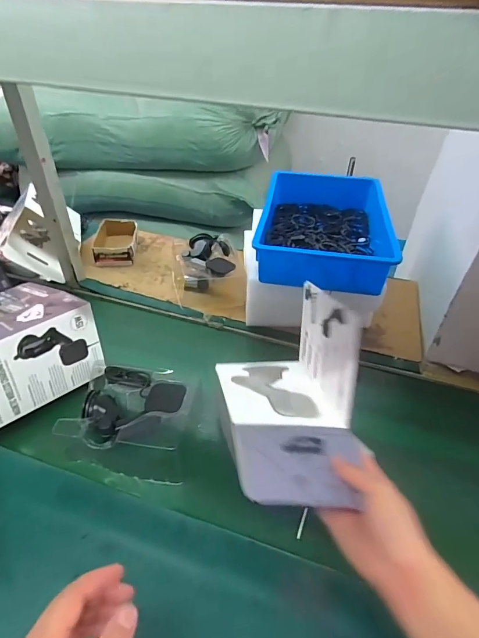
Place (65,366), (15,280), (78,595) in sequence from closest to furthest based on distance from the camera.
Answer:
(78,595) → (65,366) → (15,280)

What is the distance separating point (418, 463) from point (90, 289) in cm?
86.8

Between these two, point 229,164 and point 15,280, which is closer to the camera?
point 15,280

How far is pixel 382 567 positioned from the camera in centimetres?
35.7

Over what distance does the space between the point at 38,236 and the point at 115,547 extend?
92.5 centimetres

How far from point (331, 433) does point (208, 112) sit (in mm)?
1470

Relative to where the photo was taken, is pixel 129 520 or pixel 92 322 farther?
pixel 92 322

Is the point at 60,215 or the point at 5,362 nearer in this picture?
the point at 5,362

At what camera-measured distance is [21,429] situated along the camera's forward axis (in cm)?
63.0

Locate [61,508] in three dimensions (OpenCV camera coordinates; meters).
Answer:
(-0.260, 0.276, 0.539)

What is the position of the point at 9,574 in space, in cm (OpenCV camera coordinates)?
(-29.7, 33.0, 47.5)

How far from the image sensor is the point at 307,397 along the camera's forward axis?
54.1 centimetres

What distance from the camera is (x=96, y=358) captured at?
682mm

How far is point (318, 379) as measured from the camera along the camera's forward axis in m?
0.571

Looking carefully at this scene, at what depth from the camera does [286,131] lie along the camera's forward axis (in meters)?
2.428

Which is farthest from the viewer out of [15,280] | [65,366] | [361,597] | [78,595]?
[15,280]

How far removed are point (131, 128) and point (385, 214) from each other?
1306mm

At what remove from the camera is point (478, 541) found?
2.430ft

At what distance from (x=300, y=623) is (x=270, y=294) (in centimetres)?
54.1

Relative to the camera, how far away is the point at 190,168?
172.7 centimetres

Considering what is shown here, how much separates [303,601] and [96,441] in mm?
357

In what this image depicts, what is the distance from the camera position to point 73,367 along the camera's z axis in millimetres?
662

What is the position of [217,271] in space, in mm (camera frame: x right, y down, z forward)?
(-51, -113, 867)
